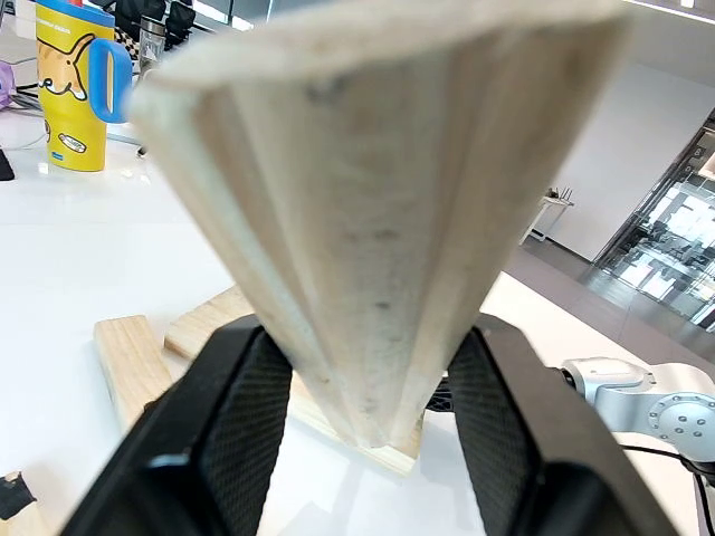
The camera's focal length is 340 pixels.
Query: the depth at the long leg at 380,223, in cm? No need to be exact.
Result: 5
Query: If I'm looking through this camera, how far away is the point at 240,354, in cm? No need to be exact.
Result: 7
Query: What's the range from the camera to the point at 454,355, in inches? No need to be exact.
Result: 3
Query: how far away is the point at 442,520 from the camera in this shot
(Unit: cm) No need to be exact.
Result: 27
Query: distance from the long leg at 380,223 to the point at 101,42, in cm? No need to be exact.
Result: 56
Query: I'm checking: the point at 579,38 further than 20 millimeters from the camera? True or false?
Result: True
